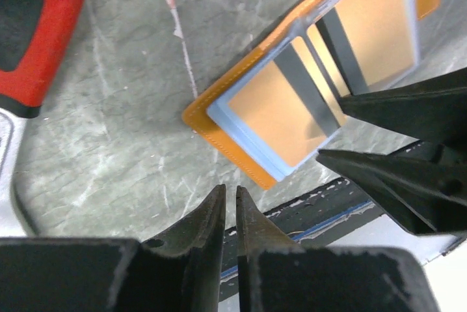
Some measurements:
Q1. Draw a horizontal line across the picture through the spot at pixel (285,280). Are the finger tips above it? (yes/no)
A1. Yes

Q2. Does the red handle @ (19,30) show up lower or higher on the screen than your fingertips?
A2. Higher

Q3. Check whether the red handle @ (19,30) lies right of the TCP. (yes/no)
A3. No

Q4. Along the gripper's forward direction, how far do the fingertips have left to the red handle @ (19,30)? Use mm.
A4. 14 mm

